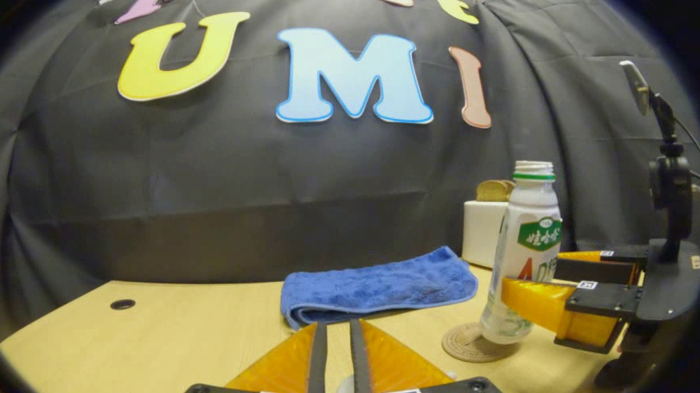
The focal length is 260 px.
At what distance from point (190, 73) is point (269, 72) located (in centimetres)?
21.5

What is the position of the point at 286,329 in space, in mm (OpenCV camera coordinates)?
(-100, 240, 353)

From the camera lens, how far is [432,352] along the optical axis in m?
0.25

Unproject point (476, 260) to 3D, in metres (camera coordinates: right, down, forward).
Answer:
(0.326, 0.178, 0.589)

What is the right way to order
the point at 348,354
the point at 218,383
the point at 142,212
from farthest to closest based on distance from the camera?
1. the point at 142,212
2. the point at 348,354
3. the point at 218,383

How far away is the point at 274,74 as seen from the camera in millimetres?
593

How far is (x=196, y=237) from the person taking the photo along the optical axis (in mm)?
531

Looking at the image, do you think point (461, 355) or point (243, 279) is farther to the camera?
point (243, 279)

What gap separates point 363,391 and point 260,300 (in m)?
0.48

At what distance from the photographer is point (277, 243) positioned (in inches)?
23.39

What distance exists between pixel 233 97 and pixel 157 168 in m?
0.27

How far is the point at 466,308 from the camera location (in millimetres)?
366

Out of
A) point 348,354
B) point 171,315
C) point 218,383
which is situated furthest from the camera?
point 171,315

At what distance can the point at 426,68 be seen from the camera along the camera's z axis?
2.175ft

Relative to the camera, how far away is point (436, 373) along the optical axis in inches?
2.96

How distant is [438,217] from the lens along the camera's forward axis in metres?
0.69

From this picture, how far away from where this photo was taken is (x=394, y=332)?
1.070 feet

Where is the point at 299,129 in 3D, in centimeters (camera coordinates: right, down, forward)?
(-12.1, -18.7, 60.8)

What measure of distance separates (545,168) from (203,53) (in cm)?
77.2

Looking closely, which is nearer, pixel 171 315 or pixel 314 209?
pixel 171 315

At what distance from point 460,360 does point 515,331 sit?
0.08 metres

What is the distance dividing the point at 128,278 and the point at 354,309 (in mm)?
610

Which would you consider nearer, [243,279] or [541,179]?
[541,179]
